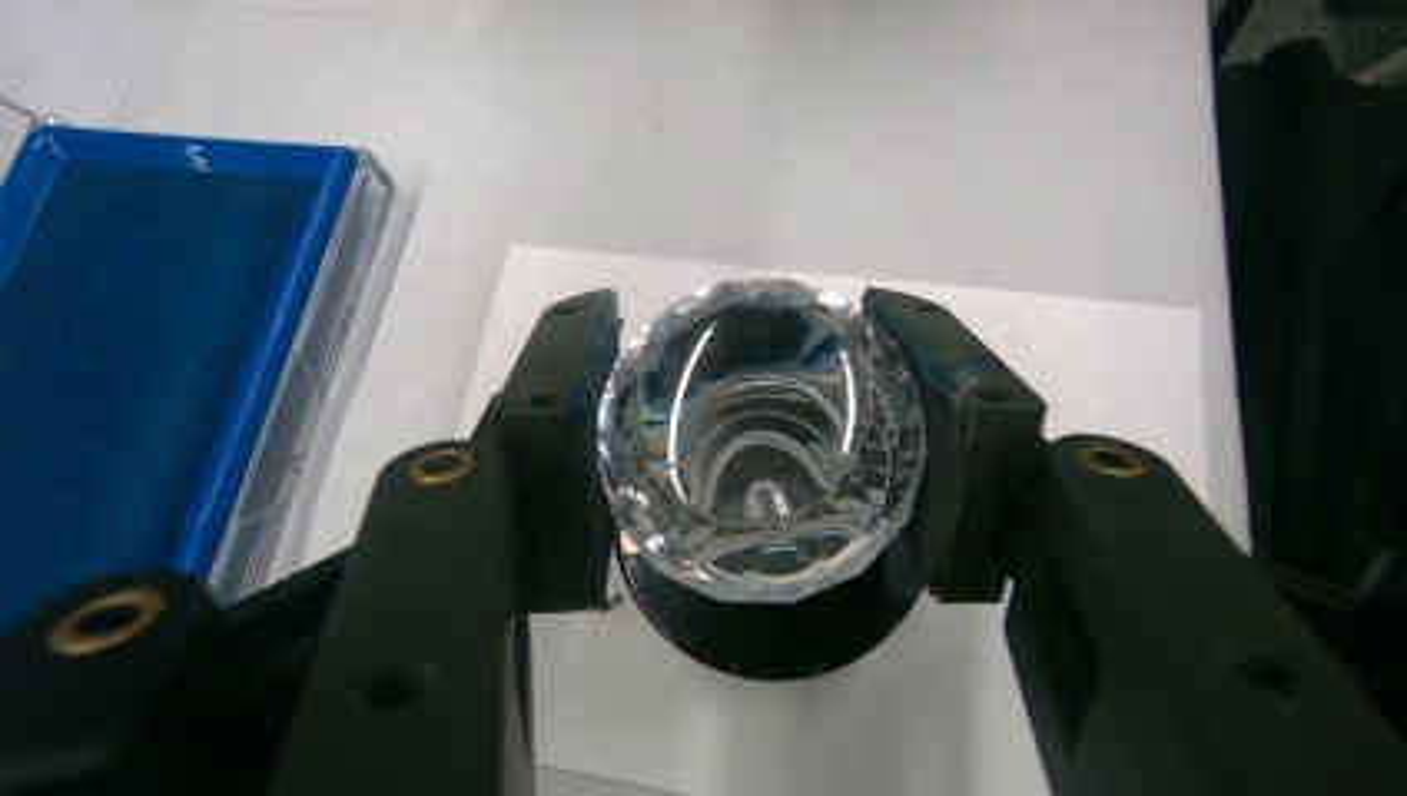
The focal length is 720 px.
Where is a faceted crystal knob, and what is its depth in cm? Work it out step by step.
Pixel: (758, 422)
Opposite edges: (761, 283), (761, 601)
Size in pixels = 601 - 283 = 318 px
Physical size: about 4.1 cm
Distance = focal length * physical size / size in pixels = 720 * 4.1 / 318 = 9.3 cm
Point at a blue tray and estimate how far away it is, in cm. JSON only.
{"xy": [174, 237], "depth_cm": 16.0}
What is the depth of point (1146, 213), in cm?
15.3
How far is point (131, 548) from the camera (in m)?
0.137
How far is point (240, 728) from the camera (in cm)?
6.2
